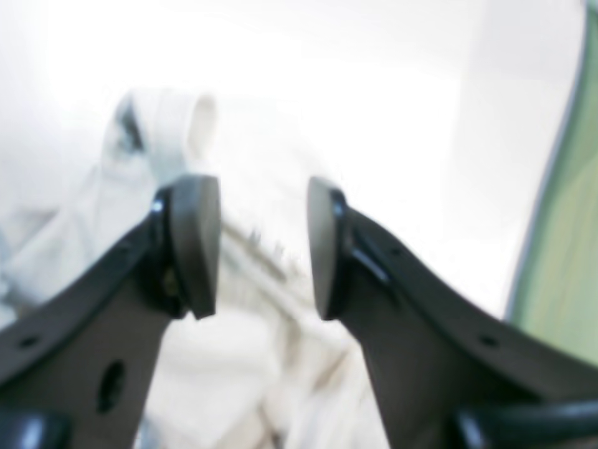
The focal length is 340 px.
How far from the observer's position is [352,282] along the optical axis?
9.0 centimetres

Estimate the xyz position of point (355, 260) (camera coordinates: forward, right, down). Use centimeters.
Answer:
(8.6, 1.4, 0.9)

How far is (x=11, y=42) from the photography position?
0.701 feet

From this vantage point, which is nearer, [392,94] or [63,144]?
[63,144]

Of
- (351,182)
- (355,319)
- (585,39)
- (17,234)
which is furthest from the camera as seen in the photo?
(585,39)

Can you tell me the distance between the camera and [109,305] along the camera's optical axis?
6.3 cm

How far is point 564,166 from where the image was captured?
325 mm

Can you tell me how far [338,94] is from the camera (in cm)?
28.3

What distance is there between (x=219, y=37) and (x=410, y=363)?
0.273 metres

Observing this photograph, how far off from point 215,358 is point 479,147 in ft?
0.904

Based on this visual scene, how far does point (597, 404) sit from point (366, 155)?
0.813 feet

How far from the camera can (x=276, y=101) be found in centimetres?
26.7

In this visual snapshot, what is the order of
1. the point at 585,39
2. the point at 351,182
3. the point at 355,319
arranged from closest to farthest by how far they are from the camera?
the point at 355,319 → the point at 351,182 → the point at 585,39

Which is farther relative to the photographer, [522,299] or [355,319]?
[522,299]

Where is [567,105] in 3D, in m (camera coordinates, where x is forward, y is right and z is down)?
(0.350, 0.253, -0.113)

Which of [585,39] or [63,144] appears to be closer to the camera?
[63,144]

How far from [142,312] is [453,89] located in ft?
1.069

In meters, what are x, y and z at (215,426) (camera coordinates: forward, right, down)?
(0.202, -0.051, 0.123)

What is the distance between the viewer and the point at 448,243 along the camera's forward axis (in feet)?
0.938

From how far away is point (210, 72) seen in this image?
0.255 meters

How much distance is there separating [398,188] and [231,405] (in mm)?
200

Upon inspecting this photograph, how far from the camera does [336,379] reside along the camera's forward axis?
23.9 centimetres

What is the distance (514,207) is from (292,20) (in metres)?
0.244
